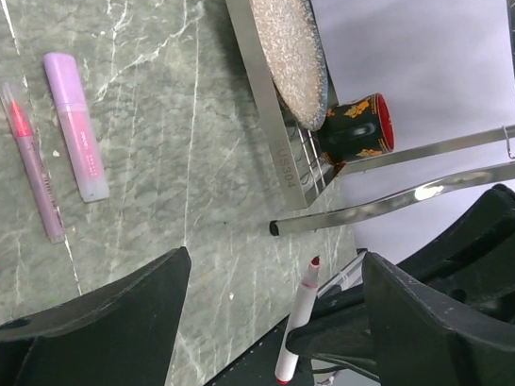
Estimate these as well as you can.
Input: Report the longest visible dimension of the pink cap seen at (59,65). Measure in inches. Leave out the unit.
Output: 1.6
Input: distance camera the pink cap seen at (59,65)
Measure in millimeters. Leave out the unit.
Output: 284
